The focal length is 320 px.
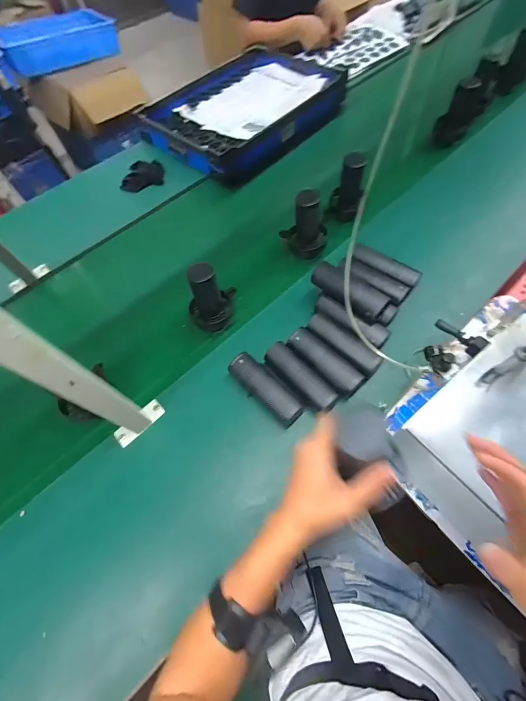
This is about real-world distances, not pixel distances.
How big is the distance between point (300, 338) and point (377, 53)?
1410mm

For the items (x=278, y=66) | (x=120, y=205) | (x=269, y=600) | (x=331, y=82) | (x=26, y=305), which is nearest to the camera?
(x=269, y=600)

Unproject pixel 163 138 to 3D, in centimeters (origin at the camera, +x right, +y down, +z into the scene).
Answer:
(-33.9, -72.3, 107.4)

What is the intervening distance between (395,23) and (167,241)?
148.5 cm

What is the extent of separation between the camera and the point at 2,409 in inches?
28.86

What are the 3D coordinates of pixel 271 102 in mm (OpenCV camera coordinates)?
(29, -903, 1148)

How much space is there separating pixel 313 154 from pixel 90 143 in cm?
131.5

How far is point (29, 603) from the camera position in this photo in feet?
1.654

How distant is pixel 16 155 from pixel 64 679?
2.279 metres

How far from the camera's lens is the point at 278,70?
1.229 m

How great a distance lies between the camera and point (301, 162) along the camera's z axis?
1250 millimetres

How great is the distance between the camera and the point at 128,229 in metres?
0.965

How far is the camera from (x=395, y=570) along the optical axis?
0.516 metres

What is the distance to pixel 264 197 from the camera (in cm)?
94.2

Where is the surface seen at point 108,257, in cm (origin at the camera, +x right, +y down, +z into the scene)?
(-46.6, -28.3, 95.3)

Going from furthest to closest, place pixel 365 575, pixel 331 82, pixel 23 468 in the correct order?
pixel 331 82 → pixel 23 468 → pixel 365 575

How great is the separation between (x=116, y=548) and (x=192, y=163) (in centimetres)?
104.6

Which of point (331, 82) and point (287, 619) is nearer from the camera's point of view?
point (287, 619)

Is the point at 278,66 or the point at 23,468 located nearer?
the point at 23,468

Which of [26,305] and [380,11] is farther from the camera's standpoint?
[380,11]

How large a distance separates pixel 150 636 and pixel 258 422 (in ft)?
1.336

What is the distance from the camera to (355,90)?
116.6 cm

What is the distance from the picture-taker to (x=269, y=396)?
0.593 m
